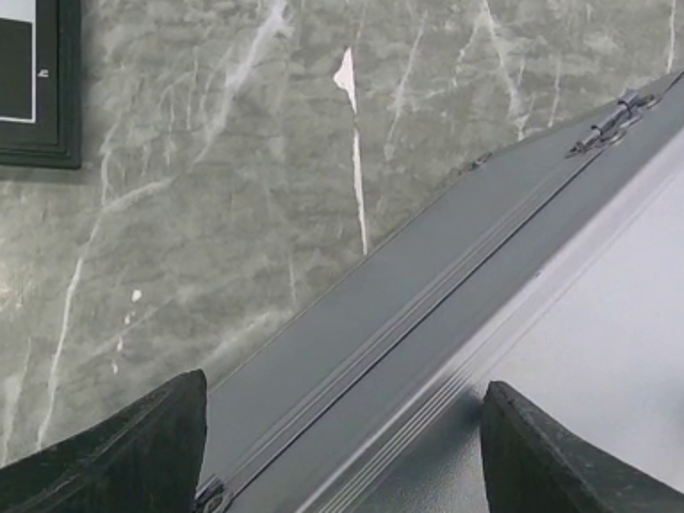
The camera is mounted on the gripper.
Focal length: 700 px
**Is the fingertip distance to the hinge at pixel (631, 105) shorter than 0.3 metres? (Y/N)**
Y

